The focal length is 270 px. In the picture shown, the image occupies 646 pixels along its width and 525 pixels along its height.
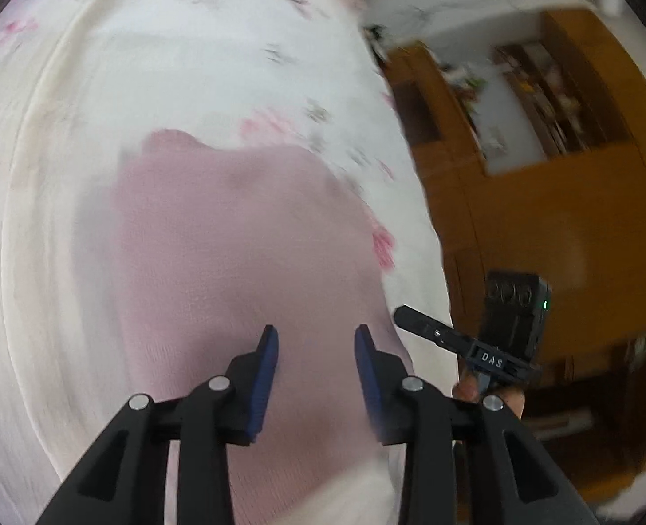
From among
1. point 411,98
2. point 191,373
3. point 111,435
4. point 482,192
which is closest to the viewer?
point 111,435

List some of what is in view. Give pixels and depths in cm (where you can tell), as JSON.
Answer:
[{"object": "pink knit garment", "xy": [236, 259], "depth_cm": 16.8}, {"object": "bed", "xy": [49, 197]}]

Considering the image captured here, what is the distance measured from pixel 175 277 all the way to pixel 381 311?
217mm

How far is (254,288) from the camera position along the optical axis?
6.81 inches

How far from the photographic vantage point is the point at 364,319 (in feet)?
0.837

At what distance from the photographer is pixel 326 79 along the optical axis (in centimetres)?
33.9

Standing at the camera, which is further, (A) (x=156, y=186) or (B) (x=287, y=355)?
(B) (x=287, y=355)

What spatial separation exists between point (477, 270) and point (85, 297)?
1.623 metres

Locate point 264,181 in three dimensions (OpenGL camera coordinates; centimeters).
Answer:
(-4.6, 6.4, -20.5)

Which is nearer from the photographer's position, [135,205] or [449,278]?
[135,205]

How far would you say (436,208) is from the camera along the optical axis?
1.518 meters

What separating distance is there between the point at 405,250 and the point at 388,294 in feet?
0.361

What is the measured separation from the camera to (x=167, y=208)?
141 millimetres

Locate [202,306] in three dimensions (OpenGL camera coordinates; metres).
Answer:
(-0.068, -0.025, -0.143)

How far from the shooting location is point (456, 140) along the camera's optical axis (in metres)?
1.426

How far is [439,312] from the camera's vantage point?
0.518 meters

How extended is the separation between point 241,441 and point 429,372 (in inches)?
16.56

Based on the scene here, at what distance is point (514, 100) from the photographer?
5.200 feet
